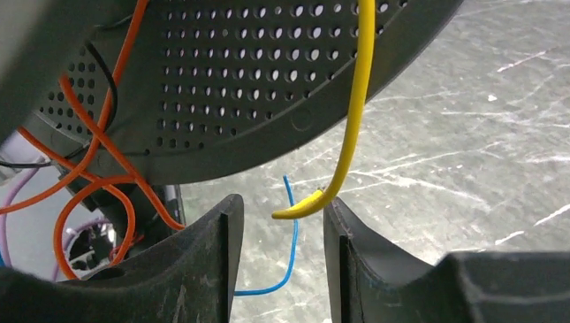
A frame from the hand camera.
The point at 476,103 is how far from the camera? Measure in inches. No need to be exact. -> 20
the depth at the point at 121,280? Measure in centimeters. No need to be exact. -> 7
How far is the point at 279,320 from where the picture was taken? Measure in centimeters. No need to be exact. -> 36
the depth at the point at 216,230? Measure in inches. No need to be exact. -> 4
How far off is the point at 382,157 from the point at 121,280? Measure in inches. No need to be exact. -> 17
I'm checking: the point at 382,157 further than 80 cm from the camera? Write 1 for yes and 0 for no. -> 0
